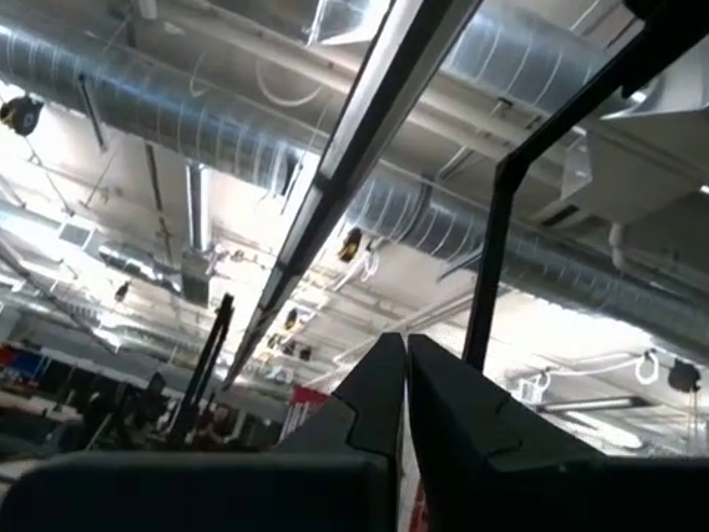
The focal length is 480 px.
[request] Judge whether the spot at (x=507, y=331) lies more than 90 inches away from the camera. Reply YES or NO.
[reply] YES
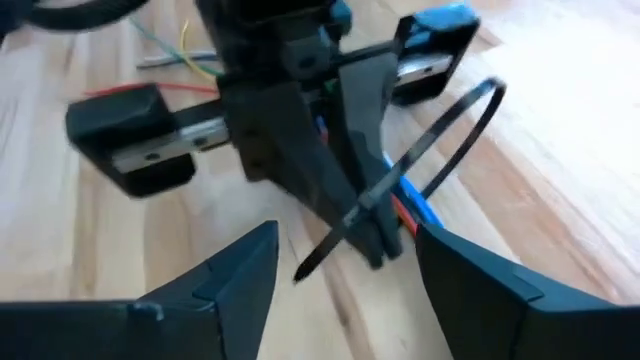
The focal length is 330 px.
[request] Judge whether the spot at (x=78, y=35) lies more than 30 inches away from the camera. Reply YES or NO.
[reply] NO
